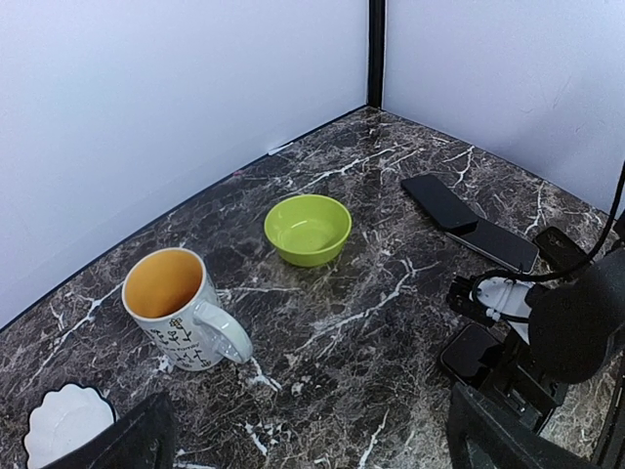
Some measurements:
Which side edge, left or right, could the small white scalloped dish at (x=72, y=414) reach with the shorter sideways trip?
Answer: left
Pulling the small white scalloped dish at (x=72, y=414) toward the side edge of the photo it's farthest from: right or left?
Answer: right
